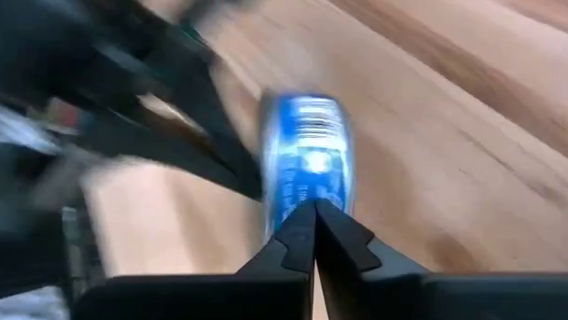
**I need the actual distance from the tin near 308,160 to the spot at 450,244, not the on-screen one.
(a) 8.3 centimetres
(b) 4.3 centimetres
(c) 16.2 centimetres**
(a) 8.3 centimetres

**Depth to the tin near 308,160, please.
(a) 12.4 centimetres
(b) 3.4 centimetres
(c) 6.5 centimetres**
(a) 12.4 centimetres

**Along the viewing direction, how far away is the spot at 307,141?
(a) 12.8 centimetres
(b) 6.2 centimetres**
(a) 12.8 centimetres

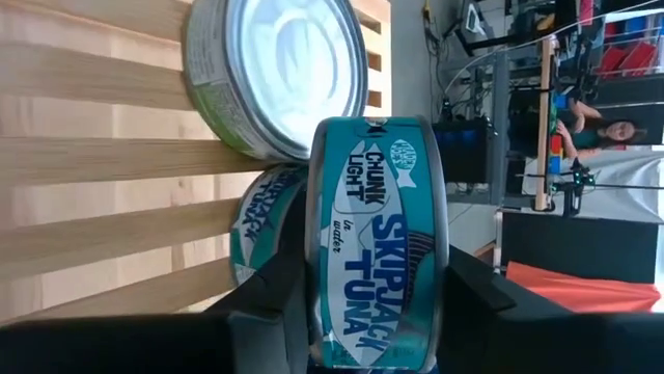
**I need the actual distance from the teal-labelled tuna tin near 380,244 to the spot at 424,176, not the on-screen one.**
2.1 centimetres.

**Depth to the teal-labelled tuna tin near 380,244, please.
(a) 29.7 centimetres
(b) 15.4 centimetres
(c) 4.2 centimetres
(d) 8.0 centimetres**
(d) 8.0 centimetres

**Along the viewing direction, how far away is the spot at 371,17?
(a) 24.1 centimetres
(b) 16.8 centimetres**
(a) 24.1 centimetres

